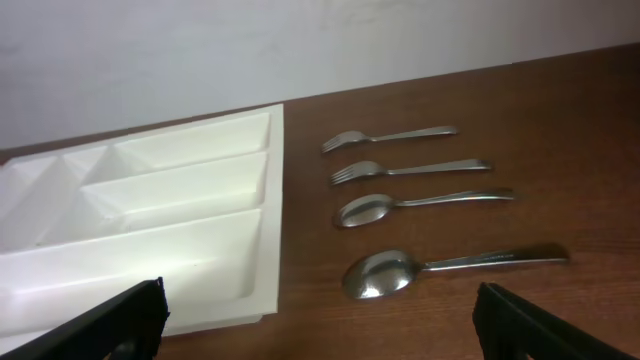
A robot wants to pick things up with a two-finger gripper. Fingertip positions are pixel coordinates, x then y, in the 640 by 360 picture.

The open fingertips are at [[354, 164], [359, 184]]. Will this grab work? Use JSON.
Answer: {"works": true}

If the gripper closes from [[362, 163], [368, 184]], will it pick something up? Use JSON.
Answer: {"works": true}

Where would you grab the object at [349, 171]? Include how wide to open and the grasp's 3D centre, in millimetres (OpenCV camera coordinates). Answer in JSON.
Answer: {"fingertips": [[362, 191], [364, 158]], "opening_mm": 65, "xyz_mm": [57, -6, 399]}

